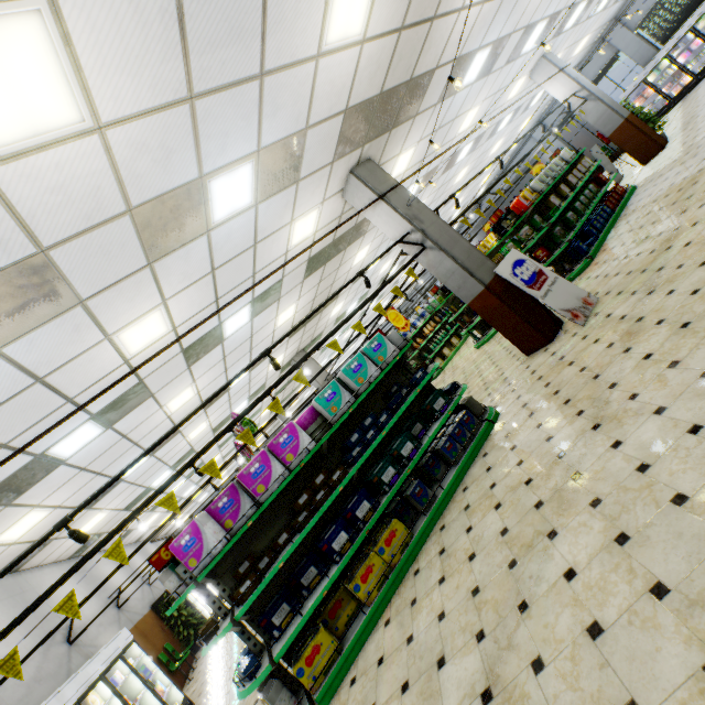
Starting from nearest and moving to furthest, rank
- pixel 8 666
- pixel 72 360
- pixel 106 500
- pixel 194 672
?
pixel 8 666 → pixel 72 360 → pixel 106 500 → pixel 194 672

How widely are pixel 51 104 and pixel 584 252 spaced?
9.80 meters

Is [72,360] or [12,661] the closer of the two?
[12,661]

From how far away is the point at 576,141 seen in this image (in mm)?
22359

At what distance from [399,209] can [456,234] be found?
122cm

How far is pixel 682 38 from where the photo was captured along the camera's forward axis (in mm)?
15461

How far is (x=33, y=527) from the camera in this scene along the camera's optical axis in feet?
23.5

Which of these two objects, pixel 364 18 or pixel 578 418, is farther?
pixel 364 18

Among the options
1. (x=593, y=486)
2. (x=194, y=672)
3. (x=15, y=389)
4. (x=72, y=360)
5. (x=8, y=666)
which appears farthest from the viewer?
(x=194, y=672)

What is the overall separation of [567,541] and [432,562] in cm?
187

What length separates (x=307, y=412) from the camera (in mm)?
5676

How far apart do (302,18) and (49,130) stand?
269 cm

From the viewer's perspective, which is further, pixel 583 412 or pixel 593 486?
pixel 583 412

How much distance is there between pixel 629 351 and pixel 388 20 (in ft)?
17.1

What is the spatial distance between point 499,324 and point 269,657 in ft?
20.5

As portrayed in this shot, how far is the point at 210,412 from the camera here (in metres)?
11.3

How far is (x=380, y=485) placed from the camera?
4906mm

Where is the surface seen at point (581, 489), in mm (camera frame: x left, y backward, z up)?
(-1991, -3070, -1195)

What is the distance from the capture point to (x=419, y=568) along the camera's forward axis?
14.1ft

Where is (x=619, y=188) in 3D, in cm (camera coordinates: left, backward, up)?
(-776, -1024, 475)

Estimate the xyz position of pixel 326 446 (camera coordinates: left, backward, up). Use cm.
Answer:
(37, -509, -136)

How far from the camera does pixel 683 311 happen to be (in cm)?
381

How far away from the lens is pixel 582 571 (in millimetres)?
2475
